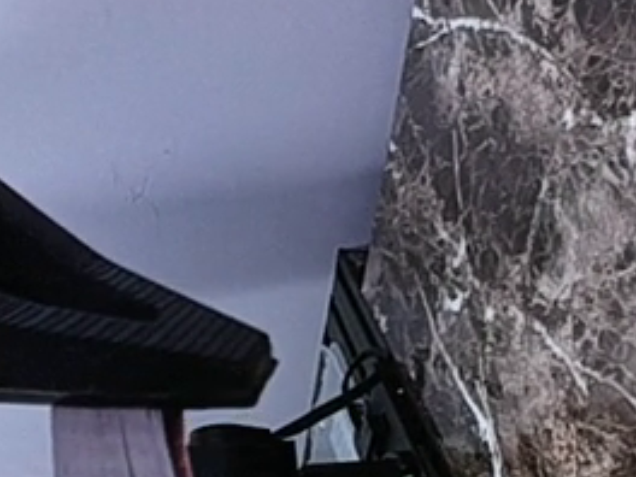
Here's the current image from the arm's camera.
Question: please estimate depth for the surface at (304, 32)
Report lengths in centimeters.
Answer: 51.1 cm

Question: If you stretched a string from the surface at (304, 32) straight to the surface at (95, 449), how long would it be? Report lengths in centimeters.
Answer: 45.2 cm

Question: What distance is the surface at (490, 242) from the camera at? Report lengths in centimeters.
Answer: 37.5 cm

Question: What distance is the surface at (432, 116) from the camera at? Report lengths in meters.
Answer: 0.440 m

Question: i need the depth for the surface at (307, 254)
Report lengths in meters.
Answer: 0.590 m

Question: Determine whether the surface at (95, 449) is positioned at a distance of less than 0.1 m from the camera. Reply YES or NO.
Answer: YES

